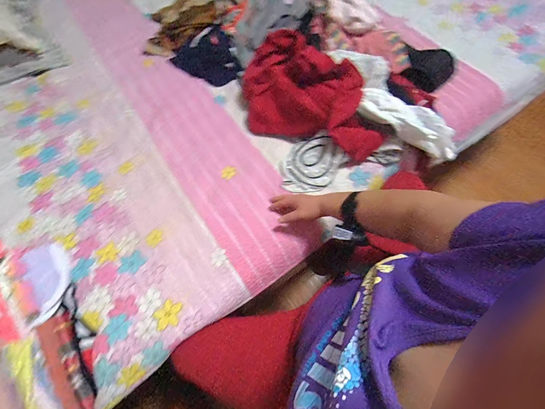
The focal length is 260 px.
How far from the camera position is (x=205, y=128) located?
0.79 m

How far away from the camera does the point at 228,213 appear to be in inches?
26.01

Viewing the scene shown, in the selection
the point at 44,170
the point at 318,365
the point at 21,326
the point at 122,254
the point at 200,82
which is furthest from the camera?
the point at 200,82

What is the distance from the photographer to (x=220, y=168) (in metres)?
0.73

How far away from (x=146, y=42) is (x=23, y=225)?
690mm

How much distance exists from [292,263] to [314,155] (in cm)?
28.7

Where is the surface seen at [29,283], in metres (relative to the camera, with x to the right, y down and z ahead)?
(-0.514, 0.166, 0.550)

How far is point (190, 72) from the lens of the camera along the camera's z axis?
874 mm

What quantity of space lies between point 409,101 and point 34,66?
3.955 ft

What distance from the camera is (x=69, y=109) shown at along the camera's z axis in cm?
84.0

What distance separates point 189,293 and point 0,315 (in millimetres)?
317

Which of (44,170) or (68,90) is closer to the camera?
(44,170)

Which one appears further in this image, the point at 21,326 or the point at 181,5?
the point at 181,5

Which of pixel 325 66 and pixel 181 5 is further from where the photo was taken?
pixel 181 5

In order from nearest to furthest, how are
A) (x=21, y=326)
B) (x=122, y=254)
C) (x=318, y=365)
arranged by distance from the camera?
(x=318, y=365)
(x=21, y=326)
(x=122, y=254)

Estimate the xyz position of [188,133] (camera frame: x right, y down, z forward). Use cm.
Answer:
(-25.1, -21.2, 77.9)

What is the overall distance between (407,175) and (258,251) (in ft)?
1.56

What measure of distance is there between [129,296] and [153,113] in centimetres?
53.8

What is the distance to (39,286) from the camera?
0.55m

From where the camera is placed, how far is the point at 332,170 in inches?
27.50

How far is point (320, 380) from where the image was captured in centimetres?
29.3

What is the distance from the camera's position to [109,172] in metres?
0.71

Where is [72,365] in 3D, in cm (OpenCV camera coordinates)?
(-38.4, 30.9, 50.0)
